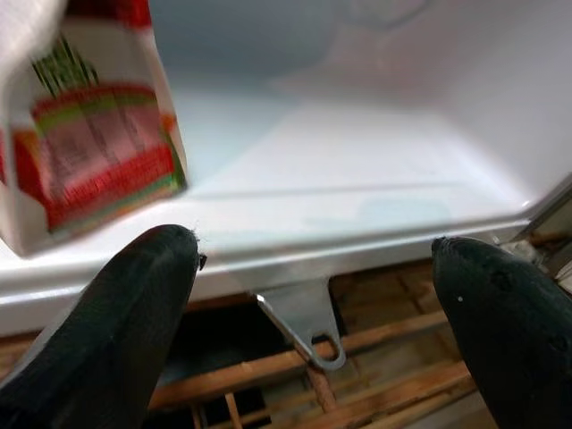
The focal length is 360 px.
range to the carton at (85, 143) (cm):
12
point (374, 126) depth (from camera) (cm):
27
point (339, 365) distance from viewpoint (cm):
15
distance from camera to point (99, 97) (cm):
11
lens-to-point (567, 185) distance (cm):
22
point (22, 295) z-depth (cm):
11
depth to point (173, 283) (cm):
8
